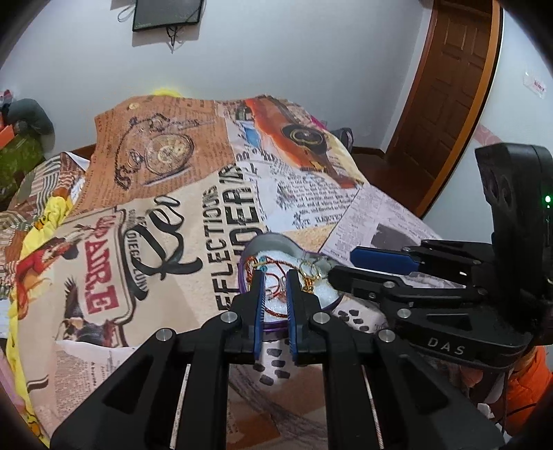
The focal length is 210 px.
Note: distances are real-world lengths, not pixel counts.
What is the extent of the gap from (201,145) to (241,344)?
1.593 feet

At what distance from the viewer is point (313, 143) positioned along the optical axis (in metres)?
0.642

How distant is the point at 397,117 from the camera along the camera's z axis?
171.0 centimetres

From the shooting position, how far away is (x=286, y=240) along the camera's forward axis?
212mm

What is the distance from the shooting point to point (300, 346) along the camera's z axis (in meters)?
0.067

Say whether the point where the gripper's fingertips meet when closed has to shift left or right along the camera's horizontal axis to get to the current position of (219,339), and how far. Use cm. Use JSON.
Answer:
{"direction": "left", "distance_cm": 2.0}

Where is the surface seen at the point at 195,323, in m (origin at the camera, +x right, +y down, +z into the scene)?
(-0.067, 0.083, 0.152)

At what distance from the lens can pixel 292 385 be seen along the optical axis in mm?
127

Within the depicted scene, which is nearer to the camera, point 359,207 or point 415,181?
point 359,207

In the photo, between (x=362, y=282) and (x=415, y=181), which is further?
(x=415, y=181)

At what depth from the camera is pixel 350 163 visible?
2.135ft

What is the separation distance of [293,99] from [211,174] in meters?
1.284

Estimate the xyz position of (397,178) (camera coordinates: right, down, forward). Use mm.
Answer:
(1216, -449, 1877)

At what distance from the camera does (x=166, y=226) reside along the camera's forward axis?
25.7 cm

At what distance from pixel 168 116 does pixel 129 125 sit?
0.376ft

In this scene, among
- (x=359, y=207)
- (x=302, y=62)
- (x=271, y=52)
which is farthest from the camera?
(x=302, y=62)

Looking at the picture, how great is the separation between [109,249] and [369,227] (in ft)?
1.133

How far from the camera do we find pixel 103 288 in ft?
0.518

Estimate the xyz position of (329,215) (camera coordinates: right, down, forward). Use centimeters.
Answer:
(7.4, -1.0, 29.7)

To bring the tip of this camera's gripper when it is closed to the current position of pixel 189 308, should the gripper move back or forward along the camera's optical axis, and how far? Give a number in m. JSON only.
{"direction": "forward", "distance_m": 0.032}

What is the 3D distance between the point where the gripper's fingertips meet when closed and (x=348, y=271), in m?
0.048

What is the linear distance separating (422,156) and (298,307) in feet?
6.813

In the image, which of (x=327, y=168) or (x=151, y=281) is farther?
(x=327, y=168)

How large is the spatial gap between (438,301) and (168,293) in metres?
0.208

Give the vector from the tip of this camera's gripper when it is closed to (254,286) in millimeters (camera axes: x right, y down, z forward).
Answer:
(-11, -3, -27)

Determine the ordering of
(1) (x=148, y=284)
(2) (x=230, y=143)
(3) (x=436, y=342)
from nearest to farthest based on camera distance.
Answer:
(3) (x=436, y=342), (1) (x=148, y=284), (2) (x=230, y=143)

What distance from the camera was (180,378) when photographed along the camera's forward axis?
56 mm
